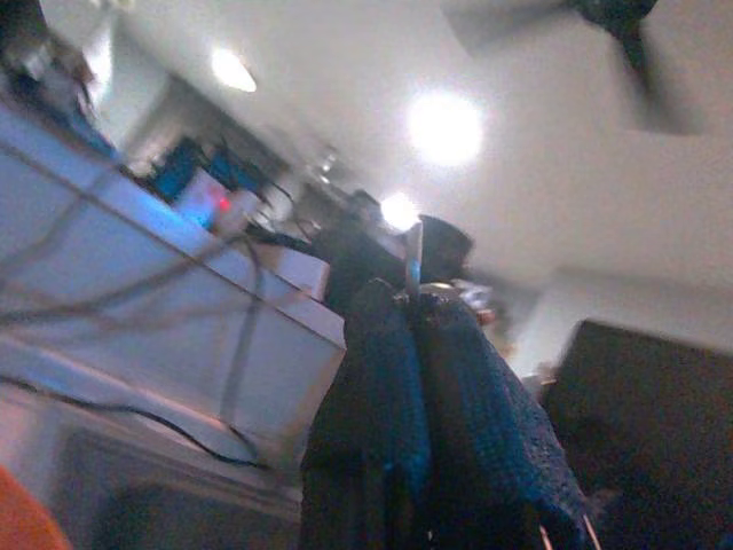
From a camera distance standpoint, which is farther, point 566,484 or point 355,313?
point 355,313

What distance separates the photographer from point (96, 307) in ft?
1.607

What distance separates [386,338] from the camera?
0.077 meters

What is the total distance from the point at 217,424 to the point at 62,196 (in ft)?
1.028

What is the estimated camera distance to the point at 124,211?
48.4 cm

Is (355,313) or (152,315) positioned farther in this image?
(152,315)

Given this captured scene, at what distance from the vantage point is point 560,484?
0.192ft

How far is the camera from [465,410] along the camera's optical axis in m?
0.063

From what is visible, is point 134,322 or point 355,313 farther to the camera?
point 134,322

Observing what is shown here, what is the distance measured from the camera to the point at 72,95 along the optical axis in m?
0.424

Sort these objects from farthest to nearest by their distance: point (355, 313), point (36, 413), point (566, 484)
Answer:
point (36, 413) → point (355, 313) → point (566, 484)

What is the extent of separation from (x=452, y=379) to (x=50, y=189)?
1.682 feet

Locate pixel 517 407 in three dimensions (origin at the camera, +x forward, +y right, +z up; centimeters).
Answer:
(6.4, 2.0, -1.8)

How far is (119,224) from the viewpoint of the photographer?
0.486 metres

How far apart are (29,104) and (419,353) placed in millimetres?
515

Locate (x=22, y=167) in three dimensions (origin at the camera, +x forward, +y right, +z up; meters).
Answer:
(0.435, -0.332, 0.108)

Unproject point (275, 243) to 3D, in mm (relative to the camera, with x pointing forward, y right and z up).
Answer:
(580, -121, 46)

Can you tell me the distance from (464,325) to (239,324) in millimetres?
528

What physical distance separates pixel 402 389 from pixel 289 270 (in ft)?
1.702

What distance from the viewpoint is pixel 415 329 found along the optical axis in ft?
0.268

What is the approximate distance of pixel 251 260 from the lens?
56.2 cm

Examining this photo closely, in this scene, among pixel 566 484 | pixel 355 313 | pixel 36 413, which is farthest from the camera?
pixel 36 413
